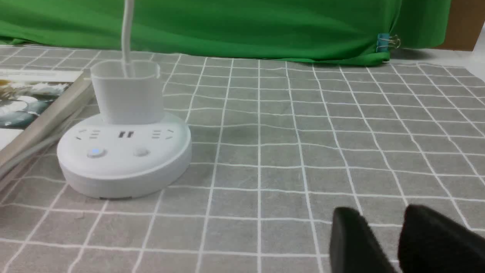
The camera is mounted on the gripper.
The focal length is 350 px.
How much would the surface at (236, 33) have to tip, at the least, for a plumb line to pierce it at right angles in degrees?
89
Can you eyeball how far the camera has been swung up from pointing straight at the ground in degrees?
56
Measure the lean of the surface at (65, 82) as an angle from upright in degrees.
87
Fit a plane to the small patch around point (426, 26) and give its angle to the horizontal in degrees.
87
